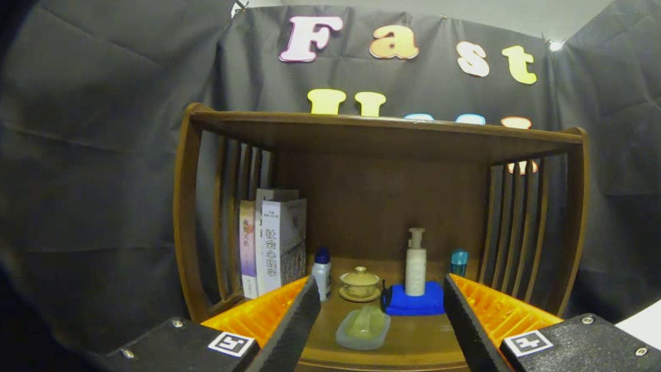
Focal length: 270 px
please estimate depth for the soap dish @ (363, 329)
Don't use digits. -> Thirty-six centimetres
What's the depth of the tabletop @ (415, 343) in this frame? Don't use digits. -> Thirty-six centimetres
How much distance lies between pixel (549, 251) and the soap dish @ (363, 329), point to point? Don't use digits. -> One hundred nine centimetres
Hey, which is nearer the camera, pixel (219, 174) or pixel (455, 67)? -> Pixel (219, 174)
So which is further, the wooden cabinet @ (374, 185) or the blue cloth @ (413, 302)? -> The wooden cabinet
